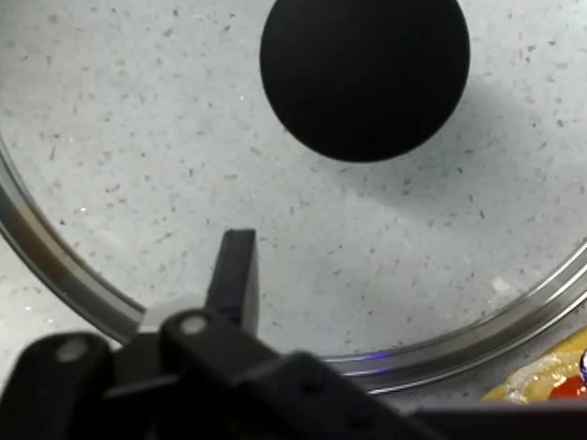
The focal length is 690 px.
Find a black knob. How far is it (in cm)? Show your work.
Location: (364, 57)
Edges: (259, 55), (469, 55)
Apparent size = 469 - 259 = 210 px
True size ~ 5.6 cm
Depth = focal length * true size / apparent size = 690 * 5.6 / 210 = 18.4 cm
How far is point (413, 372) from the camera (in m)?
0.287
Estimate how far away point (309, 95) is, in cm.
18.6
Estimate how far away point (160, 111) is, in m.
0.255
